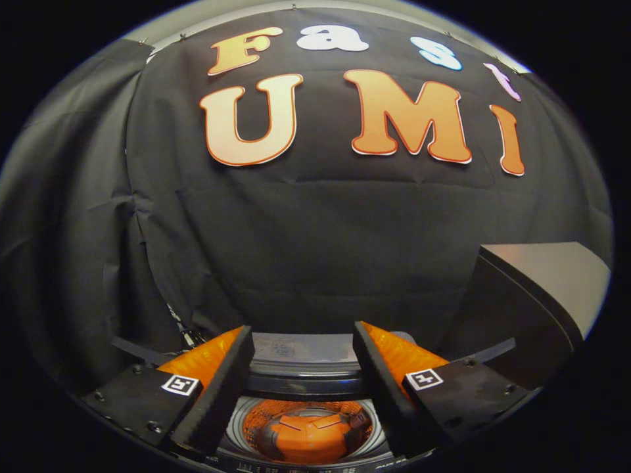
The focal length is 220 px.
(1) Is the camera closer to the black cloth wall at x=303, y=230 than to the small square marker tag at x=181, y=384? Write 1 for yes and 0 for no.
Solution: 0
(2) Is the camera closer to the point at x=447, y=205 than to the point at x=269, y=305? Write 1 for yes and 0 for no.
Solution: 1
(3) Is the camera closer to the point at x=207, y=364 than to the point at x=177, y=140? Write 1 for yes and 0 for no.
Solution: 1
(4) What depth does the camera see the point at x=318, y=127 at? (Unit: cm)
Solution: approximately 49.8 cm
